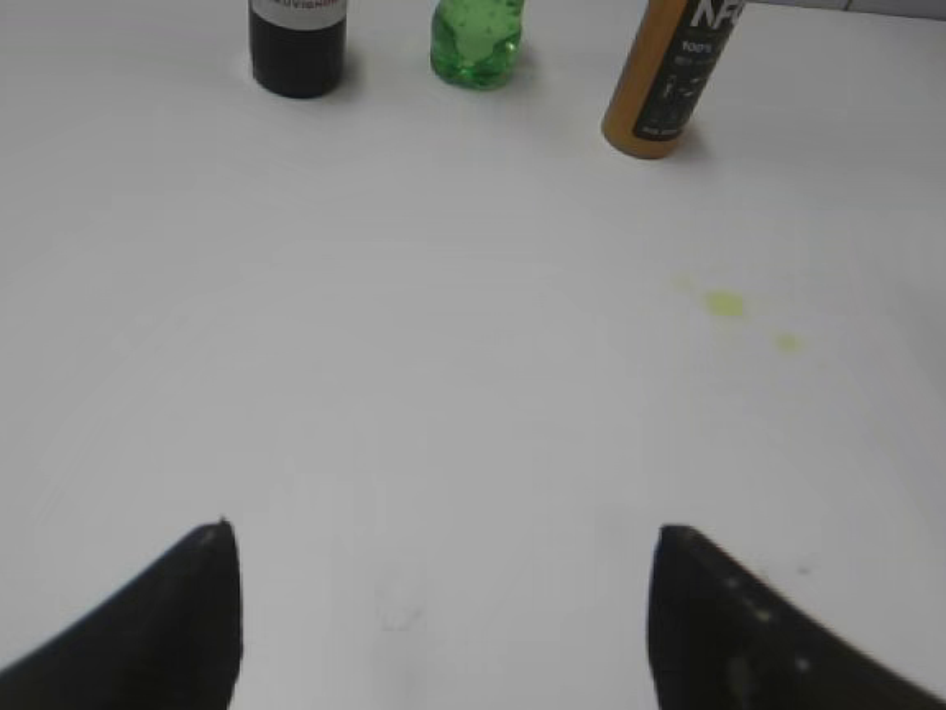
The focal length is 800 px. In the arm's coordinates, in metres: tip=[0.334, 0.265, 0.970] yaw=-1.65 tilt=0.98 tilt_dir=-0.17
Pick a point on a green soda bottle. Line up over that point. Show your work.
Green soda bottle: pixel (477, 33)
Going straight down, the gripper lands: below the picture
Offset right in the picture ≈ 0.043 m
Offset up in the picture ≈ 0.413 m
Picture right, in the arm's axes = (cos(yaw), sin(yaw)) = (cos(-1.65), sin(-1.65)) = (-0.079, -0.997)
Picture up, in the arm's axes = (-sin(yaw), cos(yaw)) = (0.997, -0.079)
Move = offset right × picture right + offset up × picture up = 0.043 × (-0.079, -0.997) + 0.413 × (0.997, -0.079) = (0.408, -0.075) m
New position = tip + move = (0.334, 0.265) + (0.408, -0.075) = (0.742, 0.190) m
Distance to move = √(0.408² + (-0.075)²) = 0.415 m
Lined up before moving (within 0.02 m)? 0.415 ≥ 0.02, so no
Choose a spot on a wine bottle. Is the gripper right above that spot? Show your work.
Wine bottle: pixel (298, 36)
Going straight down, the gripper lands: below the picture
Offset right in the picture ≈ -0.062 m
Offset up in the picture ≈ 0.386 m
Picture right, in the arm's axes = (cos(yaw), sin(yaw)) = (cos(-1.65), sin(-1.65)) = (-0.079, -0.997)
Picture up, in the arm's axes = (-sin(yaw), cos(yaw)) = (0.997, -0.079)
Move = offset right × picture right + offset up × picture up = -0.062 × (-0.079, -0.997) + 0.386 × (0.997, -0.079) = (0.390, 0.031) m
New position = tip + move = (0.334, 0.265) + (0.390, 0.031) = (0.724, 0.296) m
Distance to move = √(0.390² + 0.031²) = 0.391 m
Lined up (within 0.02 m)? 0.391 ≥ 0.02, so no
